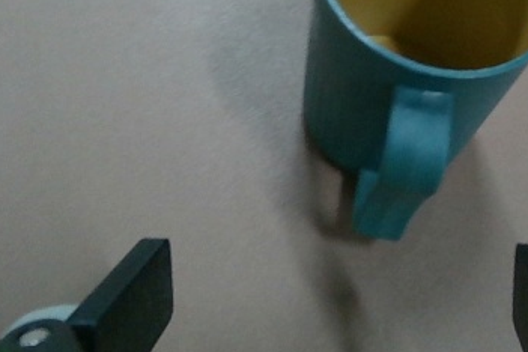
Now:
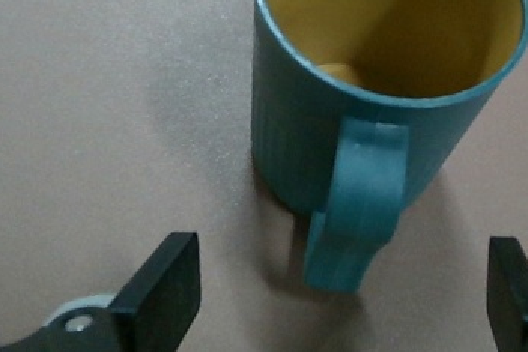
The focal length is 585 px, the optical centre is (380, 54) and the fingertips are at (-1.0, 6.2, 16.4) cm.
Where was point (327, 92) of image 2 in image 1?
[379, 62]
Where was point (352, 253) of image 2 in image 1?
[400, 204]
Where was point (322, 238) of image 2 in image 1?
[375, 191]
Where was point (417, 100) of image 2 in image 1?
[459, 71]
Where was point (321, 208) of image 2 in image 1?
[370, 166]
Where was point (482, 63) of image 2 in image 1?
[517, 39]
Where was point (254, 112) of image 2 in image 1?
[310, 78]
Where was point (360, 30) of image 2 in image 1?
[406, 6]
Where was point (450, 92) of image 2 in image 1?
[488, 65]
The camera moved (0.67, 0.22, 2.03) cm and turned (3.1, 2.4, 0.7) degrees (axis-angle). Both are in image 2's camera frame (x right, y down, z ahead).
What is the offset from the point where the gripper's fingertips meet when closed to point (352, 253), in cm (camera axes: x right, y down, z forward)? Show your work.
Match in image 1: (400, 204)
Lens distortion: small
Without the rotation = (400, 204) rotated by (-3.1, -2.4, -0.7) degrees = (378, 238)
Parallax in x = 378 - 352 = 26 px
Pixels from centre = 378 - 380 = -2 px
Depth = (focal length * move right - pixels from centre * move ahead) / parallax = (585 * 0.67 - (-2) * 2.03) / 26 = (391.95 - (-4.06)) / 26 = 396.01 / 26 = 15.2 cm
Right of the camera = (x - centre x) * depth / focal length = (352 - 380) * 15.2 / 585 = -0.7 cm
Down from the camera = (y - centre y) * depth / focal length = (253 - 54) * 15.2 / 585 = 5.2 cm
Offset = (right, down, depth) - fingertips = (-0.7, 5.2, 15.2) - (-1.0, 6.2, 16.4) = (0.3, -1.0, -1.2) cm
If I closed now, would that point be between the fingertips? maybe
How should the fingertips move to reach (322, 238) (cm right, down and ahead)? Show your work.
Match in image 1: (375, 191)
Lens distortion: small
Without the rotation = (375, 191) rotated by (-3.1, -2.4, -0.7) degrees = (352, 225)
Parallax in x = 352 - 322 = 30 px
Pixels from centre = 352 - 380 = -28 px
Depth = (focal length * move right - pixels from centre * move ahead) / parallax = (585 * 0.67 - (-28) * 2.03) / 30 = (391.95 - (-56.84)) / 30 = 448.79 / 30 = 15.0 cm
Right of the camera = (x - centre x) * depth / focal length = (322 - 380) * 15.0 / 585 = -1.5 cm
Down from the camera = (y - centre y) * depth / focal length = (238 - 54) * 15.0 / 585 = 4.7 cm
Offset = (right, down, depth) - fingertips = (-1.5, 4.7, 15.0) - (-1.0, 6.2, 16.4) = (-0.5, -1.5, -1.4) cm
If I closed now, would that point be between the fingertips? maybe
